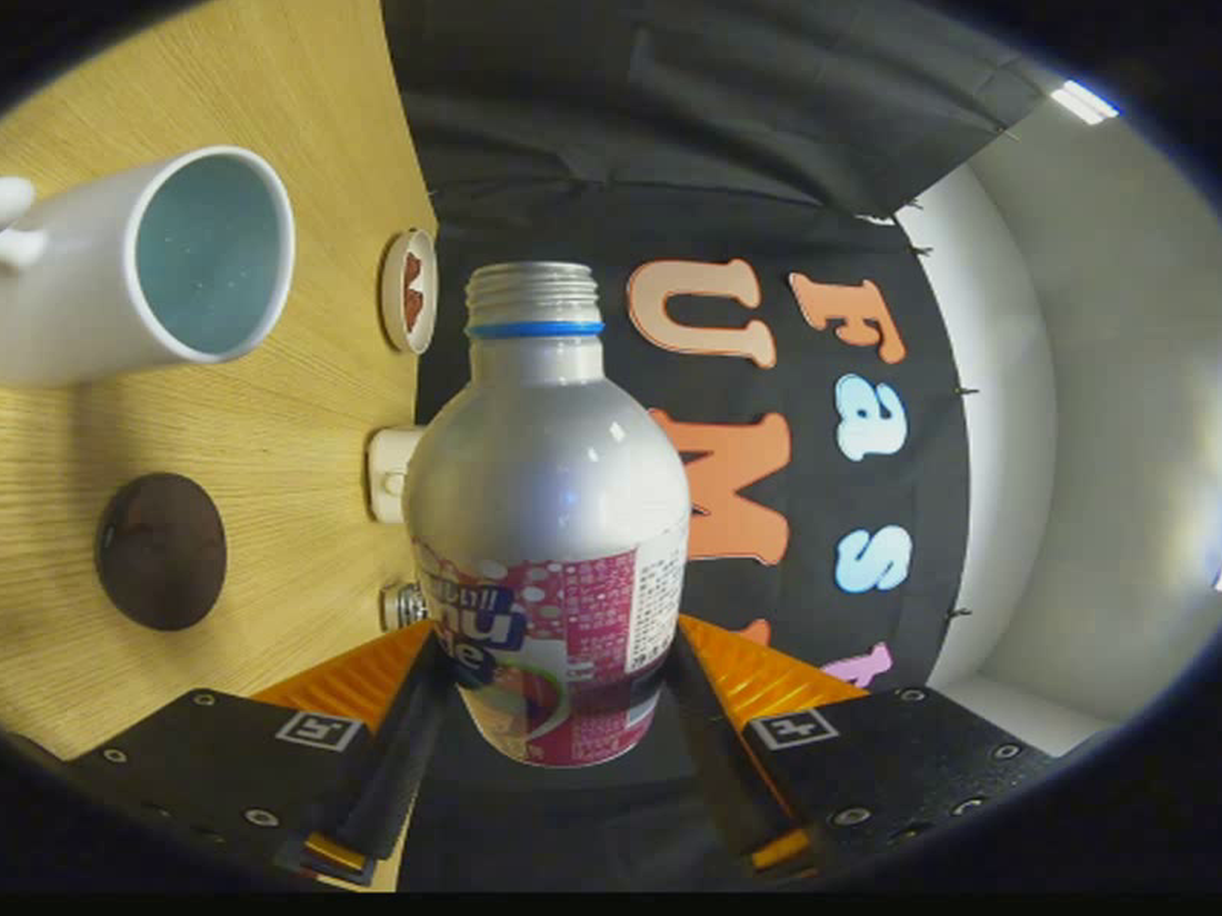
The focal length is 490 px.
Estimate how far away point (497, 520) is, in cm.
9.1
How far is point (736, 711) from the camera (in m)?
0.08
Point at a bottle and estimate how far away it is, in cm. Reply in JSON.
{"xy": [548, 487], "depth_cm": 9.1}
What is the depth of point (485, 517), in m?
0.09
